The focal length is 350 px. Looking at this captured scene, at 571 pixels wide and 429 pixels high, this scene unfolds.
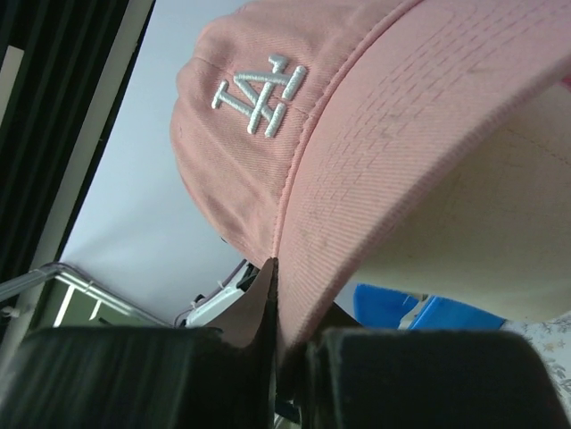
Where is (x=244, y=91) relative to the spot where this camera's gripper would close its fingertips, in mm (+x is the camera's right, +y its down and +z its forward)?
(-19, -73, 1)

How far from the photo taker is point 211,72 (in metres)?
0.163

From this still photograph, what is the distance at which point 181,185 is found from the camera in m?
0.960

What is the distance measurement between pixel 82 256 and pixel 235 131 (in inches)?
42.58

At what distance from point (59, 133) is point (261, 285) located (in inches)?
109.09

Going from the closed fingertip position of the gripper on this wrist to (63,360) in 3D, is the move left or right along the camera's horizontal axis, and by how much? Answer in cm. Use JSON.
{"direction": "left", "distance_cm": 2.1}

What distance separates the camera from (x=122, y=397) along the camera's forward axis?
31 millimetres

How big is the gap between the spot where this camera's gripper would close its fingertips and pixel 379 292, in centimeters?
81.0

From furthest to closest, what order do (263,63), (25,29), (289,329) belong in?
1. (25,29)
2. (263,63)
3. (289,329)

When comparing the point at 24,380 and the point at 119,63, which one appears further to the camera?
the point at 119,63

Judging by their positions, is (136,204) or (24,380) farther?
(136,204)

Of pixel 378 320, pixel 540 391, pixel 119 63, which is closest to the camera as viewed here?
pixel 540 391

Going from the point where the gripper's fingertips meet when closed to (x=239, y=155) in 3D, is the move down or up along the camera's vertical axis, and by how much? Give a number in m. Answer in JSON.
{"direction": "up", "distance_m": 0.046}

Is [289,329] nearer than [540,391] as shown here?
No

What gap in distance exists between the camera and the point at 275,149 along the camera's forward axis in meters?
0.139

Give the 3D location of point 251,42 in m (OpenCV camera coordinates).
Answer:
(-0.017, -0.078, 0.154)

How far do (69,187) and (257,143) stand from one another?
2.985m

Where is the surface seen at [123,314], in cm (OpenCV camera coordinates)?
(-48.5, 28.1, 102.0)

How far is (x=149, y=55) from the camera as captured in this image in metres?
0.898

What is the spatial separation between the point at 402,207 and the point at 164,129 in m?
0.960

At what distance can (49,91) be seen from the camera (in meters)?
2.090

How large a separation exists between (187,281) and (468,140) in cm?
102.4

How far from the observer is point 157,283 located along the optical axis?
3.378 ft

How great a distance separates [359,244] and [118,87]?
276.0 cm

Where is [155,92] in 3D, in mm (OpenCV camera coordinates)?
(-351, -332, 917)

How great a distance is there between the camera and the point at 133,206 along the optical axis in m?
0.992

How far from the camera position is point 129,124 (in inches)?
37.24
